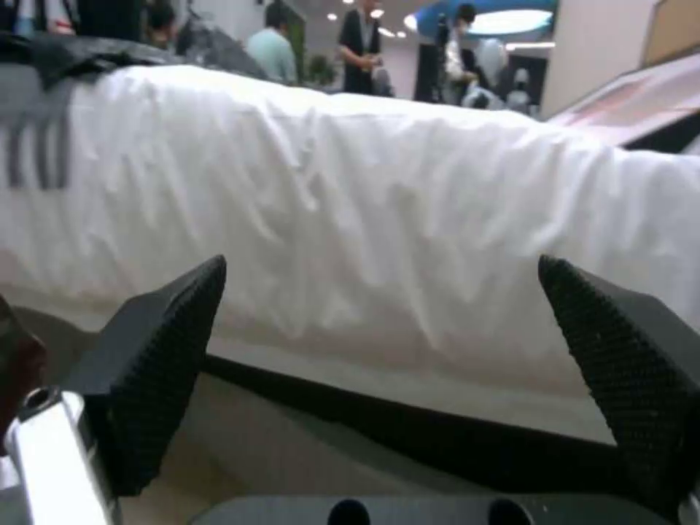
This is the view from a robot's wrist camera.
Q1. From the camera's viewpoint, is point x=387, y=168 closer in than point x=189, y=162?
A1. yep

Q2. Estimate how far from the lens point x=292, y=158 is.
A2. 460 mm

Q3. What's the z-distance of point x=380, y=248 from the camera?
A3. 434 mm

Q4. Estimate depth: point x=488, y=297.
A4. 402 mm

